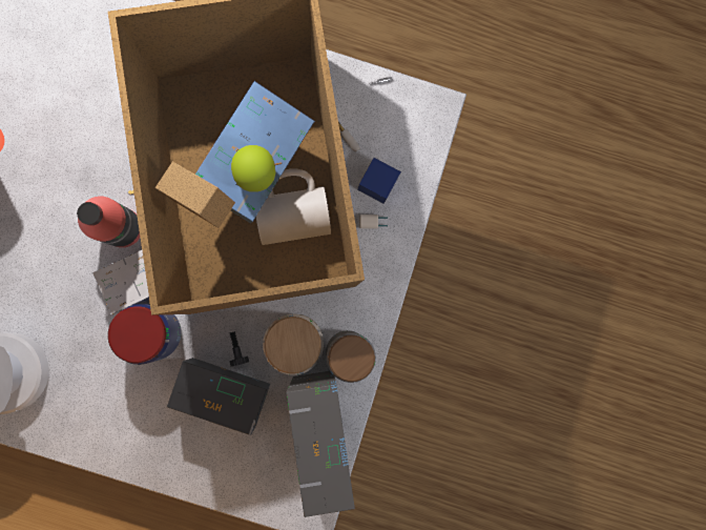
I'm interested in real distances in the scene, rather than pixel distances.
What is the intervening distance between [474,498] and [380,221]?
97.2 centimetres

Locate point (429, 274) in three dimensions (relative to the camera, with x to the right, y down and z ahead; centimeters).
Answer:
(19.9, 2.6, 172.3)

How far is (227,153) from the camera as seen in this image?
897 mm

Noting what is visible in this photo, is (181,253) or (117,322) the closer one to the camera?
(117,322)

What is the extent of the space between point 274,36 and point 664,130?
1.269m

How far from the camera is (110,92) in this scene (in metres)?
1.025

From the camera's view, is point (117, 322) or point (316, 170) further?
point (316, 170)

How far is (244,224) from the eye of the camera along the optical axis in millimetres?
1017

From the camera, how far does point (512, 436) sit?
170.3 centimetres

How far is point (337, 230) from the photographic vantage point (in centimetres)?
102.3

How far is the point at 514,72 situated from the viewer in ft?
5.825

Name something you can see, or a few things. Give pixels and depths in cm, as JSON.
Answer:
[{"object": "box", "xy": [219, 395], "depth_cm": 92.7}, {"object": "bottle", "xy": [108, 222], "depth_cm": 88.8}, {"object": "bolt", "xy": [236, 351], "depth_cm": 98.5}]

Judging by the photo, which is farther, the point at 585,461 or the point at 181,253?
the point at 585,461

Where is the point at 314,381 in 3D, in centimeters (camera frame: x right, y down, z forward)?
(-5.2, 15.6, 88.4)

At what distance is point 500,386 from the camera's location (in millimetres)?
1711

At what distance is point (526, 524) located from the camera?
1688mm

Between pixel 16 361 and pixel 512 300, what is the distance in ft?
3.930

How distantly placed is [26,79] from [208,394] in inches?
22.47
